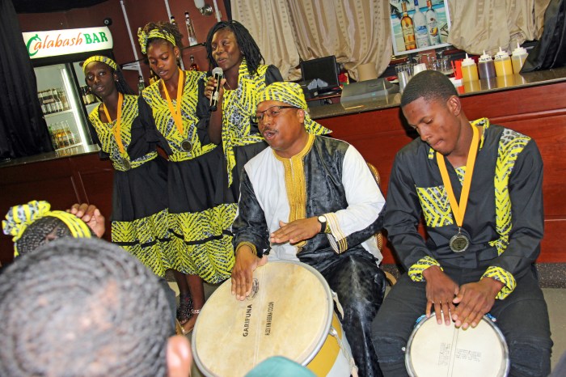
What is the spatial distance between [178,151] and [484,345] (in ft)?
7.40

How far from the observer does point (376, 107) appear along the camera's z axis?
320 cm

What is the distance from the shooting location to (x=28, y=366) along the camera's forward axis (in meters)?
0.67

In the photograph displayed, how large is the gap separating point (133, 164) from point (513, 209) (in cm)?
250

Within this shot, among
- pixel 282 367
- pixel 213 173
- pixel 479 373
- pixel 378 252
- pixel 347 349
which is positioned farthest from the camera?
pixel 213 173

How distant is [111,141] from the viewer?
135 inches

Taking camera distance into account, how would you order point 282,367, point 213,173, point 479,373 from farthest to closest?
point 213,173 → point 479,373 → point 282,367

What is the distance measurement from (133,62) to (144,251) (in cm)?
495

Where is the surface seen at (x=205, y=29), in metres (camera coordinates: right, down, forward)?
(-1.15, -2.37, 7.34)

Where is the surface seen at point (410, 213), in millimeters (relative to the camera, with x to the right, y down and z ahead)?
(597, 116, 2311)

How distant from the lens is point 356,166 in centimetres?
241

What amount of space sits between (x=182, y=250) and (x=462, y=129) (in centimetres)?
219

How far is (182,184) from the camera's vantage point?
3.33 metres

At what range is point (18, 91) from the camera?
6.07 m

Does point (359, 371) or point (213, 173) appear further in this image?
point (213, 173)

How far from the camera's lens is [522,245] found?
6.47 ft

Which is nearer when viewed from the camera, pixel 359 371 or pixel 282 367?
pixel 282 367

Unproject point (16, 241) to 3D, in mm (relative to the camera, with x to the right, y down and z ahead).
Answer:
(-878, 174, 1623)

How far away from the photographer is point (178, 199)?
3.33m

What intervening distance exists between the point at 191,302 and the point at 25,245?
2184 millimetres

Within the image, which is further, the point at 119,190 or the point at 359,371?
the point at 119,190

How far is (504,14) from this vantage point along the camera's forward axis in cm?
539

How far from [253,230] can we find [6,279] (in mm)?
1877
